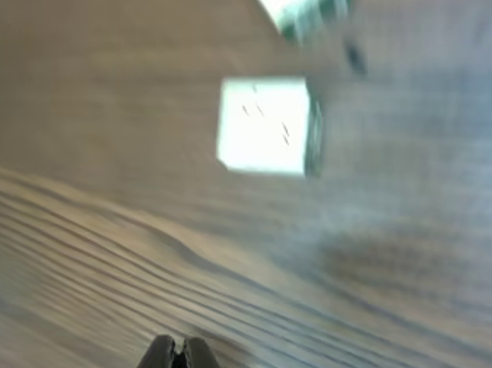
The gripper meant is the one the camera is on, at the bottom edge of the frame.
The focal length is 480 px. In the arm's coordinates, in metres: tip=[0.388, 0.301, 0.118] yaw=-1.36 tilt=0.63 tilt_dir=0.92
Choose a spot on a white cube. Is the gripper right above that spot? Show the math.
White cube: pixel (269, 124)
Going straight down, the gripper lands at: (298, 283)
Gap right in the image ≈ -0.004 m
Gap up in the image ≈ 0.062 m
Image right, in the arm's axes = (cos(yaw), sin(yaw)) = (cos(-1.36), sin(-1.36)) = (0.209, -0.978)
Image up, in the arm's axes = (-sin(yaw), cos(yaw)) = (0.978, 0.209)
Move = gap right × image right + gap up × image up = -0.004 × (0.209, -0.978) + 0.062 × (0.978, 0.209) = (0.060, 0.017) m
New position = tip + move = (0.388, 0.301) + (0.060, 0.017) = (0.448, 0.318) m
Distance to move = √(0.060² + 0.017²) = 0.062 m
Lined up (within 0.02 m)? 0.062 ≥ 0.02, so no
